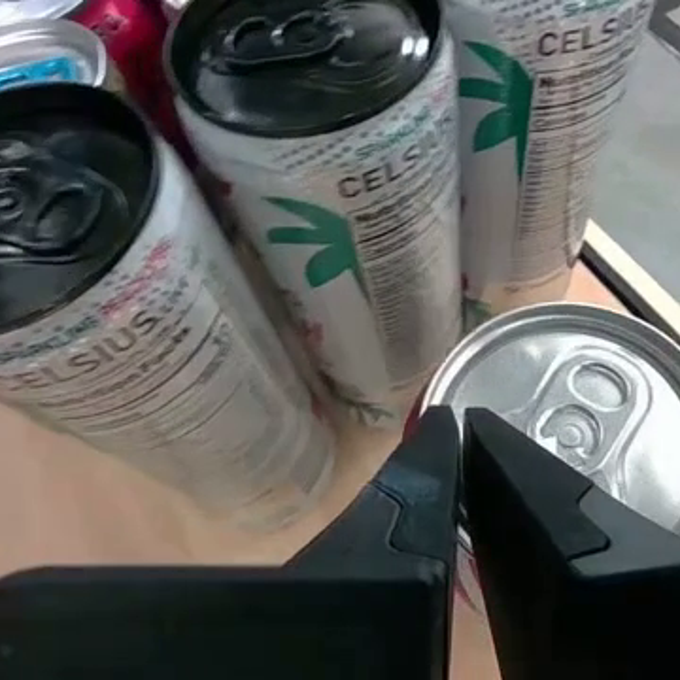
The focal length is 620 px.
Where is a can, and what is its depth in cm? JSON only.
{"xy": [34, 257], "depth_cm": 9.9}
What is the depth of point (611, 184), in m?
1.376
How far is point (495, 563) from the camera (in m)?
0.082
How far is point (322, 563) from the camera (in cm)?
5.8
